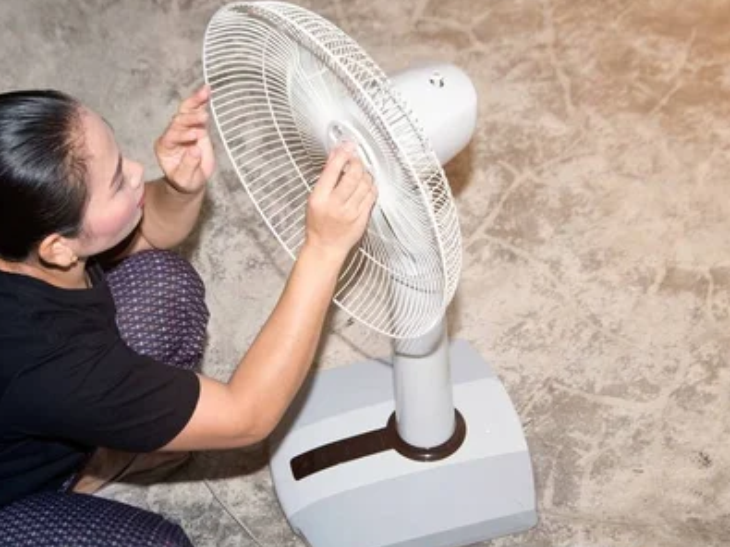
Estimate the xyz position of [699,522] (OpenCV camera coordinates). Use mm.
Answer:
(529, 395, 1765)

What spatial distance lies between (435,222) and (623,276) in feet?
3.66

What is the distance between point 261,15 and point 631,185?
1267 millimetres

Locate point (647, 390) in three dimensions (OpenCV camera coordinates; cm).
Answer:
(49, 20, 192)

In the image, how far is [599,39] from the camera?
239 centimetres

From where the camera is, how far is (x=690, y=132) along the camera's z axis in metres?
2.23

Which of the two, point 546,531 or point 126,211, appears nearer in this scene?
point 126,211

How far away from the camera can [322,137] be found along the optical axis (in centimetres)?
119

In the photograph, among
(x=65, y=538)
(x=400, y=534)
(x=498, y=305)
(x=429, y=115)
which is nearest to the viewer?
(x=429, y=115)

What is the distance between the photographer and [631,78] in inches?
91.5

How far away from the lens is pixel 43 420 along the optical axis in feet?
4.04

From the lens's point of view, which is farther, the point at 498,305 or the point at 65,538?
the point at 498,305

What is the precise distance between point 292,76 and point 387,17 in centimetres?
137

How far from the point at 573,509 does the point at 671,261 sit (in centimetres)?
53

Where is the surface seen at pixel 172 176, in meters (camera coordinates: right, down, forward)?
(-0.26, -0.13, 1.48)

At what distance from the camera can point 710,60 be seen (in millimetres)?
2336

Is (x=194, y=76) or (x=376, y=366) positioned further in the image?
(x=194, y=76)

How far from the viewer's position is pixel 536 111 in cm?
229

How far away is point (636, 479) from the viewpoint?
1.82 meters

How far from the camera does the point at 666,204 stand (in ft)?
7.00

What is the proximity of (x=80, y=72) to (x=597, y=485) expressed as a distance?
1.44 metres

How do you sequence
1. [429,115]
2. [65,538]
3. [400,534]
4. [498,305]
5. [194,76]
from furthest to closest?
[194,76] → [498,305] → [400,534] → [65,538] → [429,115]

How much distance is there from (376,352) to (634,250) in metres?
0.52
